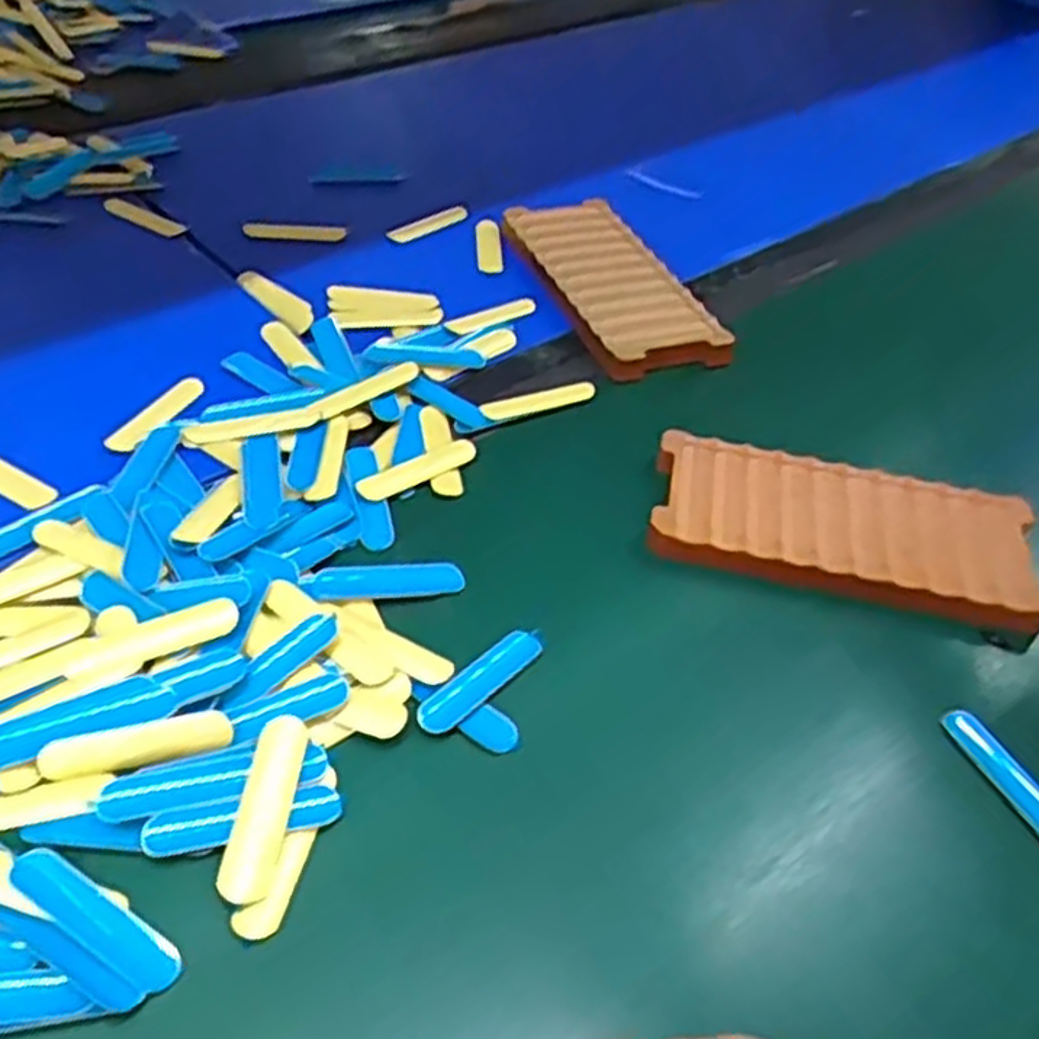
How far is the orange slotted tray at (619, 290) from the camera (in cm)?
56.7
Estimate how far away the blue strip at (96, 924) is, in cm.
29.0
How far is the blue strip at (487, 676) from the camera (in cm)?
36.8
